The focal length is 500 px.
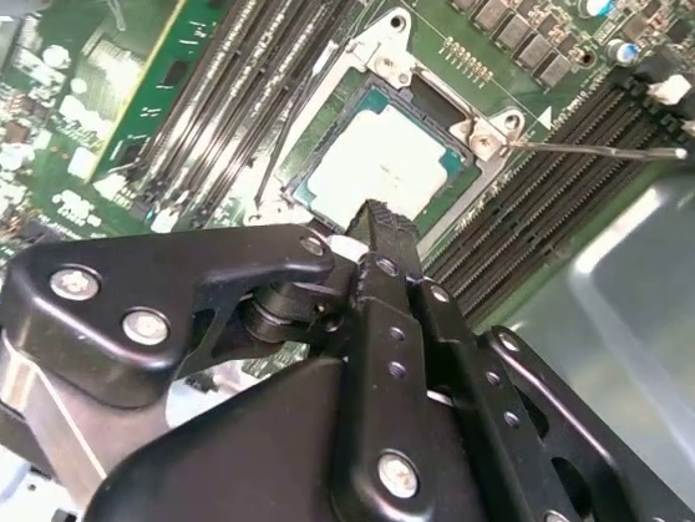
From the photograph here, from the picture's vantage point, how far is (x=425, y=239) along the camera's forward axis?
21.0 cm

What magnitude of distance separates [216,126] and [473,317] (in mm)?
138

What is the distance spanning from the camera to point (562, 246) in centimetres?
21.1

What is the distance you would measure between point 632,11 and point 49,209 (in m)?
0.237

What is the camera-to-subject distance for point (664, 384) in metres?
0.150

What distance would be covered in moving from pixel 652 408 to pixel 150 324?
0.488 feet

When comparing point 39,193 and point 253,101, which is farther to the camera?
point 39,193

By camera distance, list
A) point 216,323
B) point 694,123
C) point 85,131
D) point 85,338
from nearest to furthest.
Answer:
1. point 85,338
2. point 216,323
3. point 694,123
4. point 85,131

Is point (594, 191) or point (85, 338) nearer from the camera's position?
point (85, 338)

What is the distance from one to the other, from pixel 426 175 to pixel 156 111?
0.101 metres

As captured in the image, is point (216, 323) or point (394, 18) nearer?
point (216, 323)

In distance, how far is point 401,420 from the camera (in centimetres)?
7.1

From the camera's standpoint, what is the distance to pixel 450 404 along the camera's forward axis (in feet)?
0.302

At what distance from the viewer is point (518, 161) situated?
19.4 centimetres

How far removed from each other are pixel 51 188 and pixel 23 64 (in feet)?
0.160

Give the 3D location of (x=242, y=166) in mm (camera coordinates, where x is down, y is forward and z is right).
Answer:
(-37, 196, -42)

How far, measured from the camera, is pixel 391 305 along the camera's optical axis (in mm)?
106

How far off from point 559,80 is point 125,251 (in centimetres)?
15.8

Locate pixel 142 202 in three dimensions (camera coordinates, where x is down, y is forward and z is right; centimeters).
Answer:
(-2.2, 18.8, -7.8)

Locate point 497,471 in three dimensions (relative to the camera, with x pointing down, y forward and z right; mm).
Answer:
(31, 73, 22)

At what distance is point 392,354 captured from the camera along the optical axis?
0.280 ft

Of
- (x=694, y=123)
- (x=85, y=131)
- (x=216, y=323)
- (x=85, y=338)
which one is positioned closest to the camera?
(x=85, y=338)

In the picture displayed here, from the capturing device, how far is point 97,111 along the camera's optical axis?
189 mm
